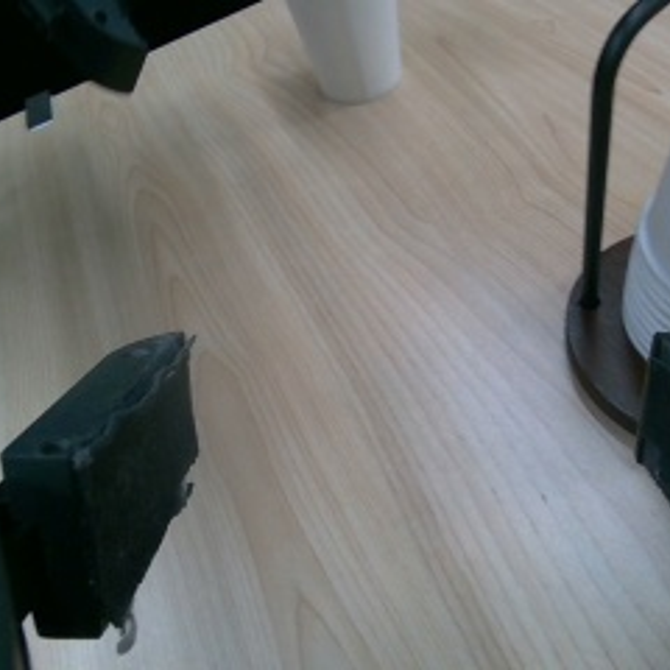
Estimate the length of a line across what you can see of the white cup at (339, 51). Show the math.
Actual size ≈ 5.4 cm
Edge pixels: (308, 51), (397, 51)
Size in the image = 397 − 308 = 89 px
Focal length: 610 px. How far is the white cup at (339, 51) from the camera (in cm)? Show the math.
Distance from the camera = focal length × actual size / size in the image = 610 × 5.4 / 89 = 37.0 cm
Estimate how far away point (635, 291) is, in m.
0.218
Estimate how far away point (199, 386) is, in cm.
28.2
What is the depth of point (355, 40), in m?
0.352
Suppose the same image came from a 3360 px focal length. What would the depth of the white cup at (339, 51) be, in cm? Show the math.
Distance from the camera = focal length × actual size / size in the image = 3360 × 5.4 / 89 = 203.9 cm
